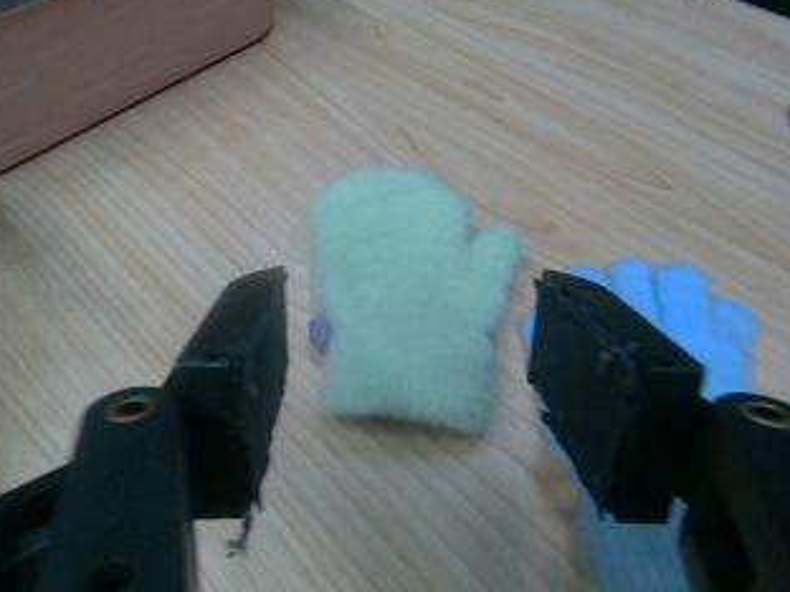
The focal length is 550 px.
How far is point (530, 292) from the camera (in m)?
0.233
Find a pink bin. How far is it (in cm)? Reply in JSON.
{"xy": [51, 61], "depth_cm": 25.7}
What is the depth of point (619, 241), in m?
0.247
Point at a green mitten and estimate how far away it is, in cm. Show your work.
Position in the image: (403, 294)
Edge pixels: (316, 284), (501, 309)
Span in the image = sqrt((501 - 316)^2 + (309 - 284)^2) = 187 px
Physical span ≈ 7.2 cm
Distance from the camera = focal length * physical span / span in the image = 550 * 7.2 / 187 = 21.2 cm
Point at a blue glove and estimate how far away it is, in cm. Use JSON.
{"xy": [687, 304], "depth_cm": 21.4}
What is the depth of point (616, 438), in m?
0.073
